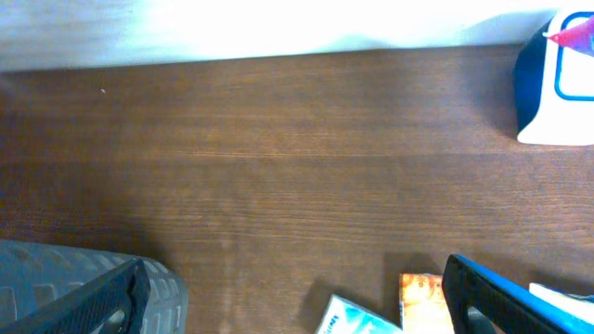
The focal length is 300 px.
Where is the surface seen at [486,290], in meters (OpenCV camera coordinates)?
(0.046, 0.030, 0.073)

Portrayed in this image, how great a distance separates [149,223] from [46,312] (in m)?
0.345

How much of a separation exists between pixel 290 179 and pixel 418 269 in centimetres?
17.7

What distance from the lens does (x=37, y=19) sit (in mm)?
379

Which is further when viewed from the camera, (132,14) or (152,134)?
(152,134)

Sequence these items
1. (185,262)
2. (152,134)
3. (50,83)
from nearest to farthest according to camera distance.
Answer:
(185,262) → (152,134) → (50,83)

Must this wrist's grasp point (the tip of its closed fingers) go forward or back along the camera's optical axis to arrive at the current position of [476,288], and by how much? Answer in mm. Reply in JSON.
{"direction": "back", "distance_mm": 19}

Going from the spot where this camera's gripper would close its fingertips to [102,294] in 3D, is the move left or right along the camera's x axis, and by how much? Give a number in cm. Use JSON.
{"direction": "left", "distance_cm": 4.9}

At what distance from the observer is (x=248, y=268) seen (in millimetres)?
351

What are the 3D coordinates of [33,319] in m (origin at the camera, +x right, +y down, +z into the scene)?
(-0.055, 0.031, 0.062)

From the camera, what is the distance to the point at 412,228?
342 millimetres

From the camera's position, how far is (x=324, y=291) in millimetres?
334

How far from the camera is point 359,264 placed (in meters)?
0.338

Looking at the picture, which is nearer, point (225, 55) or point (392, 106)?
point (392, 106)

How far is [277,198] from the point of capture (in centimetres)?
36.9

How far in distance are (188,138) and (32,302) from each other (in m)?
0.265

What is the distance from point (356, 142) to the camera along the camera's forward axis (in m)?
0.378

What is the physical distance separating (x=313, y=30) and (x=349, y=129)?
0.133 metres

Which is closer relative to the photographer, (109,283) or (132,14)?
(109,283)

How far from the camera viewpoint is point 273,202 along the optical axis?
369mm

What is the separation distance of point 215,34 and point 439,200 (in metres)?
0.348

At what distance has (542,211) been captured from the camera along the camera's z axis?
331mm

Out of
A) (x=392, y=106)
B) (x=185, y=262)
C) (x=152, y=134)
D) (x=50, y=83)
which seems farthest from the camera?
(x=50, y=83)

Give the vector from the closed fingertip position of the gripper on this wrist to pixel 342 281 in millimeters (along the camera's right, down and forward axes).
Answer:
(51, 93, 240)

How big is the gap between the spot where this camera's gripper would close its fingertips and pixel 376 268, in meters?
0.267

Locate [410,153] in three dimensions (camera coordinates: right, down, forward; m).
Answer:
(0.137, -0.017, 0.366)

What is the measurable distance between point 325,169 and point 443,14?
0.741 ft
